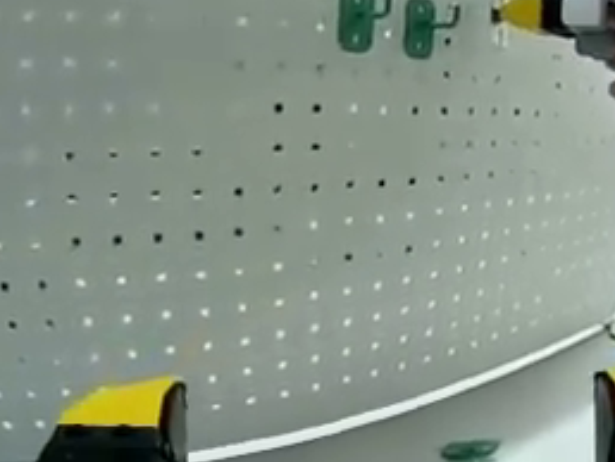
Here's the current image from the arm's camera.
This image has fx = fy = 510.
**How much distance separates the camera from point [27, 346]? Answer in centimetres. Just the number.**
28.5

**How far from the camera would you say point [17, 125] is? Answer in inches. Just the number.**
9.9

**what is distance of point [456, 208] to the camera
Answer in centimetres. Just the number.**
38.2

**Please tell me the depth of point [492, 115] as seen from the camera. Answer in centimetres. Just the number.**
37.2

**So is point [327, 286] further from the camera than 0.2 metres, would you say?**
yep

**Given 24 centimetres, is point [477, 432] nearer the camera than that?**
nope

